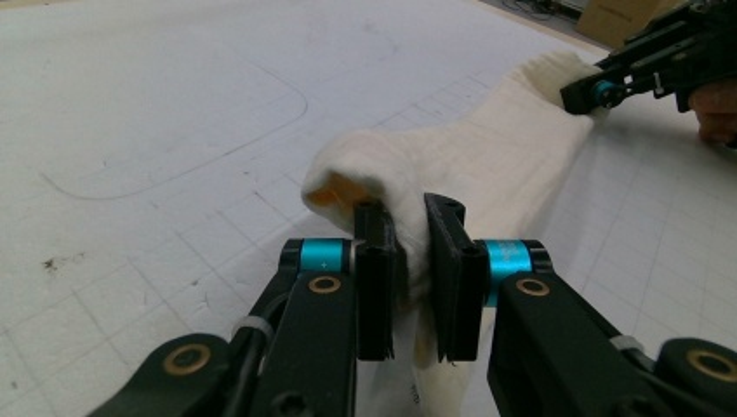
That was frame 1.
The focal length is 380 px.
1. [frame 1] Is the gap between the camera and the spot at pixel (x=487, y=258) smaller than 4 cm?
no
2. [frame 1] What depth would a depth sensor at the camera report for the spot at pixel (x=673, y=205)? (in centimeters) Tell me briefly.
Depth: 23.0 cm.
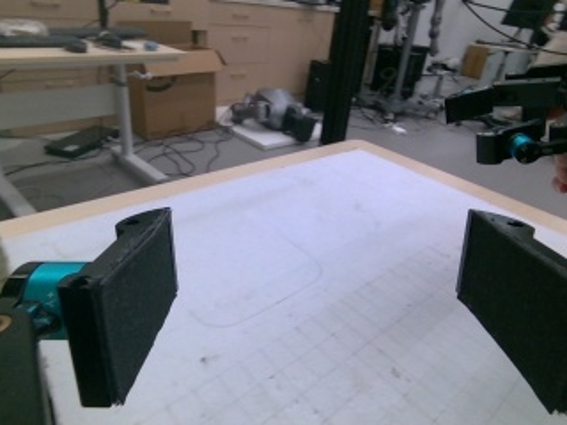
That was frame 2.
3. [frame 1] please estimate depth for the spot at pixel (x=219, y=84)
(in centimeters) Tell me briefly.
About 24.4 cm.
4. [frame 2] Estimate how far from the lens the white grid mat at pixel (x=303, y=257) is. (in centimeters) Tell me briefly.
That's 41.1 cm.
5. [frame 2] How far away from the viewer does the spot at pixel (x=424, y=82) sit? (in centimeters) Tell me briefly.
392.1 cm or so.
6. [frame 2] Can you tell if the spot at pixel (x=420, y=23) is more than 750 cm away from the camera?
no
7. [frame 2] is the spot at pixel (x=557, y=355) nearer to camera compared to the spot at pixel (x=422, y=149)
yes
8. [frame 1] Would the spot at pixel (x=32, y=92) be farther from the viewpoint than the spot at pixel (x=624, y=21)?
no
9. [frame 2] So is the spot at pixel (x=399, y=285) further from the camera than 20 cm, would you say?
yes
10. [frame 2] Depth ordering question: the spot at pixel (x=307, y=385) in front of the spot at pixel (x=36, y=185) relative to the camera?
yes
